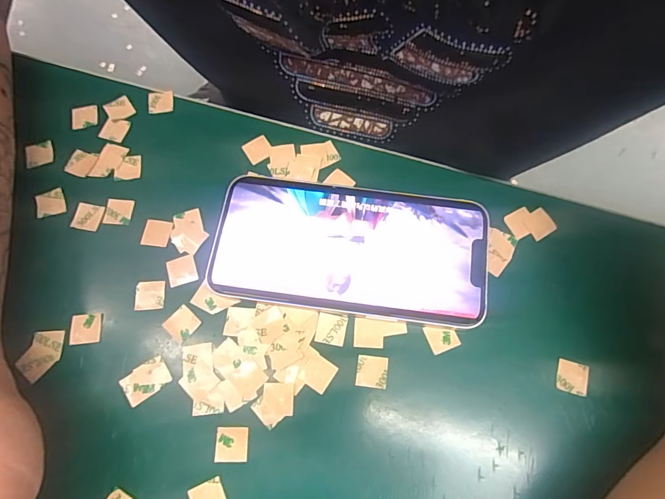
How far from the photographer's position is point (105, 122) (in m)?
0.26

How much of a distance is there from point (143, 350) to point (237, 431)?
2.52 inches

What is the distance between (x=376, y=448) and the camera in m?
0.19

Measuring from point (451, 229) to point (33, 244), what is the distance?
23.0cm

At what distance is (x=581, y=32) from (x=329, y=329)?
0.552 feet

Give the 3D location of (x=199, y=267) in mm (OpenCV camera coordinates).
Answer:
(-72, 10, 222)

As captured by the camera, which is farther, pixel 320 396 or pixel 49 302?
pixel 49 302

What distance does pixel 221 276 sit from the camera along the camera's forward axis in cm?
21.4

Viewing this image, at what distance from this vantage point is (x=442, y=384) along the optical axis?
0.652 feet

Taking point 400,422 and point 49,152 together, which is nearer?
point 400,422

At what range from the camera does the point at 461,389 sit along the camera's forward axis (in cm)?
19.7

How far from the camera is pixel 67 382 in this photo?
0.21 metres

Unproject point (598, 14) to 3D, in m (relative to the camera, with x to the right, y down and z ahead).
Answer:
(0.097, -0.086, 0.143)

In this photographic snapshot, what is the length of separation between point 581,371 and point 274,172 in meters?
0.20

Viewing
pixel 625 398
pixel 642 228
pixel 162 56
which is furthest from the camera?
pixel 162 56

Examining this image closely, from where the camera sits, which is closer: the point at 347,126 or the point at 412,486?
the point at 412,486

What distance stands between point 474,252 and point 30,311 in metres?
0.24

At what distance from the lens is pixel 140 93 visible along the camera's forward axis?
26.2 centimetres

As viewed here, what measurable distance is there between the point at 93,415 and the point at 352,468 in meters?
0.13

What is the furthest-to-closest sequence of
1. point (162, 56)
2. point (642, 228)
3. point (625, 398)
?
point (162, 56)
point (642, 228)
point (625, 398)

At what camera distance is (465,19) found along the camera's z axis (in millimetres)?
164

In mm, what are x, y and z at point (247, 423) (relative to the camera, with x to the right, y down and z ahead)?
(-41, 84, 196)

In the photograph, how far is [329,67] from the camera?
0.794 ft
